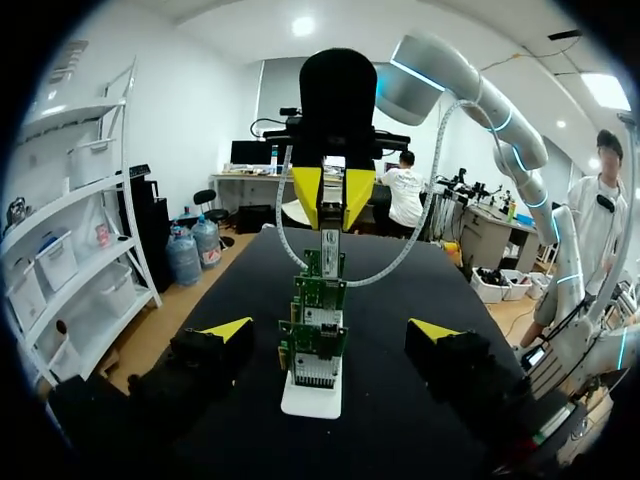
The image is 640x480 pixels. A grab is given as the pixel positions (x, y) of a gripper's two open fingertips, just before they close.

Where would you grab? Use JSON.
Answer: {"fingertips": [[268, 343], [355, 344]]}

